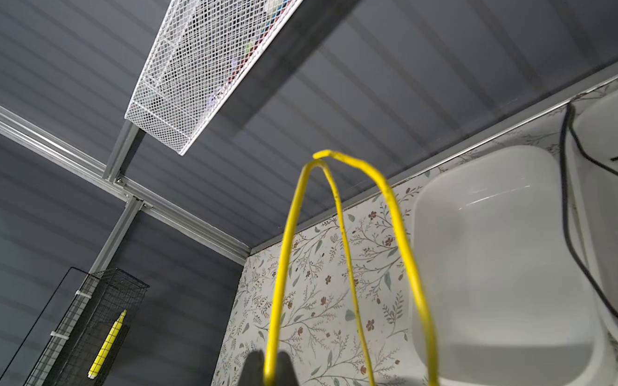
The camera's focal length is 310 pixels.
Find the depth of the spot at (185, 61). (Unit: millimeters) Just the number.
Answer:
463
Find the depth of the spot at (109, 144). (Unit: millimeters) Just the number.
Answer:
731
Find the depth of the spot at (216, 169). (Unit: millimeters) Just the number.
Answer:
738
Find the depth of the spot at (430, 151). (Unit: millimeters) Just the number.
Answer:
603
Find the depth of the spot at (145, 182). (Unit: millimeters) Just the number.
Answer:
837
